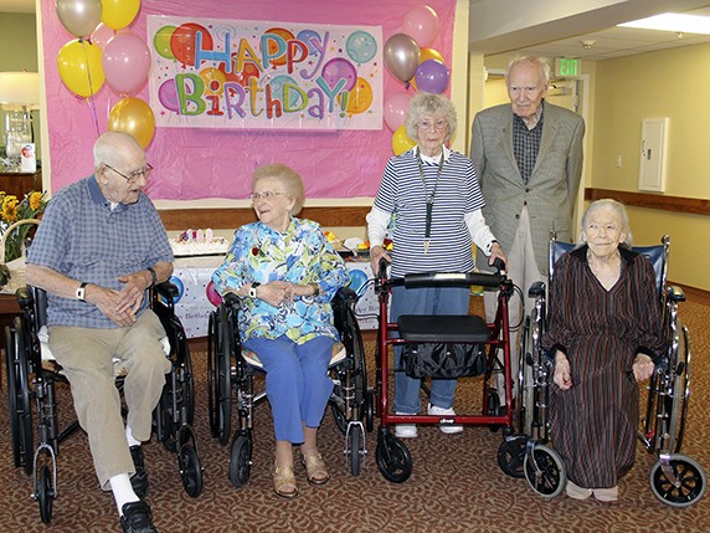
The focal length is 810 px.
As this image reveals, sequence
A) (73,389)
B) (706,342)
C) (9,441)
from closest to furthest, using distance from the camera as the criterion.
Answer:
(73,389) → (9,441) → (706,342)

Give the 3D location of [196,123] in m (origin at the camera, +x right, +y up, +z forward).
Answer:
(-1.01, 0.91, 5.13)

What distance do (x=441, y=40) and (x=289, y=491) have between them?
371 cm

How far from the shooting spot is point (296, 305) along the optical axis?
2.91 metres

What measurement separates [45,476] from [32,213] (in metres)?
1.95

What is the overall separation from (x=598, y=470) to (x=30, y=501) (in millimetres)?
1909

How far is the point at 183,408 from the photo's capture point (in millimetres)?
2867

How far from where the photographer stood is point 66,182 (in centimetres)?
499

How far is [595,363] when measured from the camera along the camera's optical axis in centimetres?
269

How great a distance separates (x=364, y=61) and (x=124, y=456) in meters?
3.57

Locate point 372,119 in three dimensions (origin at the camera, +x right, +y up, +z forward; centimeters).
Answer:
(12, 99, 546)

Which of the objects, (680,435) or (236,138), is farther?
(236,138)

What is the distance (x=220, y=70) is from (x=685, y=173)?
180 inches

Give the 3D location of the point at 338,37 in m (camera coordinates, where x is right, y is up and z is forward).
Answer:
(-0.11, 1.50, 5.31)

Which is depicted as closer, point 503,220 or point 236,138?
point 503,220

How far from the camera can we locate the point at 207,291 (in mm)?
4504

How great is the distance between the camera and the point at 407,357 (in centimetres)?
293

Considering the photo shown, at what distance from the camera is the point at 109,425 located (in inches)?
97.9

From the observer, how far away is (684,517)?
264cm

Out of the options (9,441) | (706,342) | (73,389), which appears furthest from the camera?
(706,342)

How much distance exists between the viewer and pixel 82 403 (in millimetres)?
2514

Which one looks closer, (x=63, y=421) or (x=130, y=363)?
(x=130, y=363)

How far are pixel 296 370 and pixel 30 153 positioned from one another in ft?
15.6
